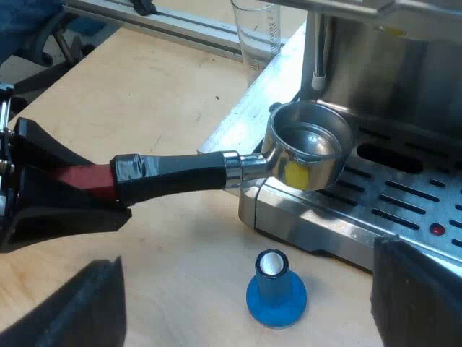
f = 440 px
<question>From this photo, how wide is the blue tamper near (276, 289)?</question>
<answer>4.9 cm</answer>
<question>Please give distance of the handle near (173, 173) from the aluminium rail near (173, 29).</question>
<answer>38.7 cm</answer>
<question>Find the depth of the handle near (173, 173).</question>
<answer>28.1 cm</answer>
